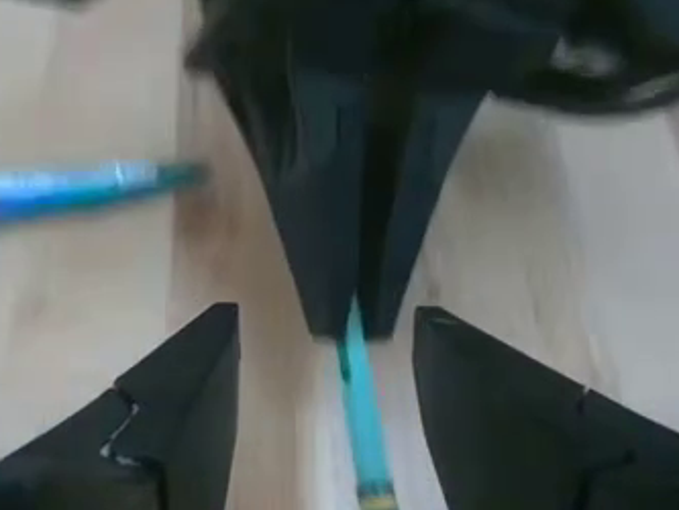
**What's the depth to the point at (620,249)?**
I'd estimate 22.4 centimetres.

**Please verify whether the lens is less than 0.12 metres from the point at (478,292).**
No

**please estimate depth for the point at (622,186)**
That's 23.5 centimetres.

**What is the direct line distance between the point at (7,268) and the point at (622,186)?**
19.9 centimetres

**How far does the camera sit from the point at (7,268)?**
Roughly 17.9 centimetres.

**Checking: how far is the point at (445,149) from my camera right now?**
Depth: 15.2 centimetres.

